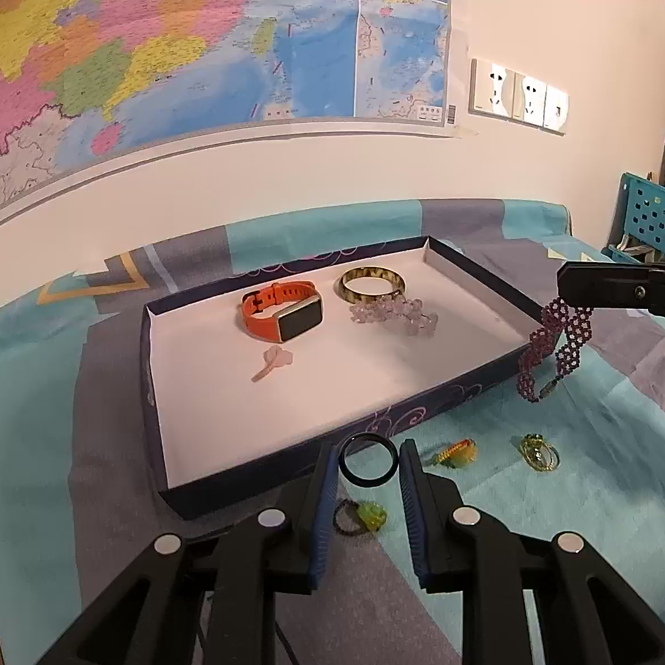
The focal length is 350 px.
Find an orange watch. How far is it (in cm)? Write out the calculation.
Position in the image: (295, 319)
Endpoints: (245, 325), (320, 296)
Apparent size = sqrt((320 - 245)^2 + (325 - 296)^2) = 80 px
True size ≈ 6.2 cm
Distance from the camera = focal length * true size / apparent size = 350 * 6.2 / 80 = 27.1 cm
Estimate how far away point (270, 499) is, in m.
0.166
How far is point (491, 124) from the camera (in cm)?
40.4
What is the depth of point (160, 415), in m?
0.198
